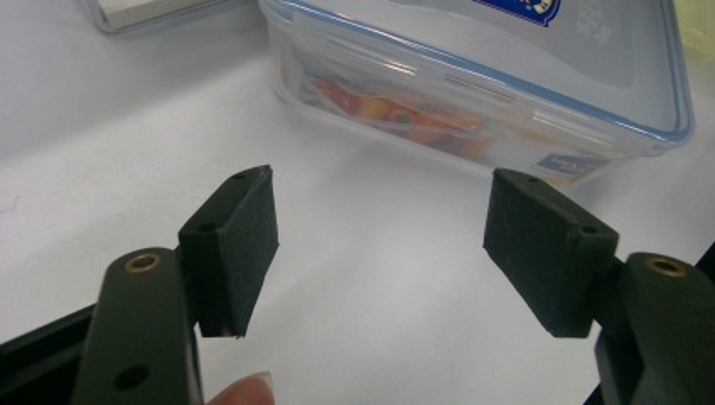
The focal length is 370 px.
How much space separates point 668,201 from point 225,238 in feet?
0.907

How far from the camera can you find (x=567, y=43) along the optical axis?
15.8 centimetres

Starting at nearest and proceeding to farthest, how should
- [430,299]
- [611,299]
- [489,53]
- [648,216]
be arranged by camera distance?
[611,299] < [489,53] < [430,299] < [648,216]

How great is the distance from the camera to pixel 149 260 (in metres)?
0.074

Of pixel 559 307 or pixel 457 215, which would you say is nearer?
pixel 559 307

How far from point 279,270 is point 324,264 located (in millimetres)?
21

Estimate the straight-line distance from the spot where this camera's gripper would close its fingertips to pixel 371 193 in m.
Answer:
0.081

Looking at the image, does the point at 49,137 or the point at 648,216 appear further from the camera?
the point at 648,216

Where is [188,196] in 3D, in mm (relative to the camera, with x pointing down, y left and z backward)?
(-3, 78, -168)

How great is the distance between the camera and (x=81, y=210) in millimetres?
156

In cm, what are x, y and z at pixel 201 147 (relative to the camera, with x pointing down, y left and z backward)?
(-2.7, 7.6, -17.8)

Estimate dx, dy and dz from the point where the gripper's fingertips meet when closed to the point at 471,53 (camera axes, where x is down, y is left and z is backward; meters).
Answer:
(-0.054, -0.040, -0.035)

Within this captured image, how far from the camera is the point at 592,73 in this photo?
0.154m

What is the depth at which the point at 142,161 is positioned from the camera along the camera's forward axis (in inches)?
6.67

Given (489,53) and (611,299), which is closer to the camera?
(611,299)

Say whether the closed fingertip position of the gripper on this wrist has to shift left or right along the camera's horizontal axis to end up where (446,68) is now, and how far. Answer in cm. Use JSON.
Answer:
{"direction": "right", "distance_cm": 2.9}

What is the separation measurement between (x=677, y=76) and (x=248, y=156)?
0.664 feet

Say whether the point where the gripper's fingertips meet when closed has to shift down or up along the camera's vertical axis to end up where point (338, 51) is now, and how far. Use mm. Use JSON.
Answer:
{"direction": "up", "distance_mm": 57}

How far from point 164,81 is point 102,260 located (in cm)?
9.4

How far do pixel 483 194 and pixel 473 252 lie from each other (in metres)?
0.035

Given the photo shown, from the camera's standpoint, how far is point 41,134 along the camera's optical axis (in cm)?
16.4

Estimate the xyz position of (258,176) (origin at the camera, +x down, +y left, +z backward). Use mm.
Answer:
(-7, 26, -97)

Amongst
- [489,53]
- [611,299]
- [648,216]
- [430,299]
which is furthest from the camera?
[648,216]

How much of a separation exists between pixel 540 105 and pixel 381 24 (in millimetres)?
69

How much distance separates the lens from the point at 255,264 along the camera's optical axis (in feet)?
0.296

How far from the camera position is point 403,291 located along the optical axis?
0.172 metres

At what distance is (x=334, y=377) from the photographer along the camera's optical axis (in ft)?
0.498
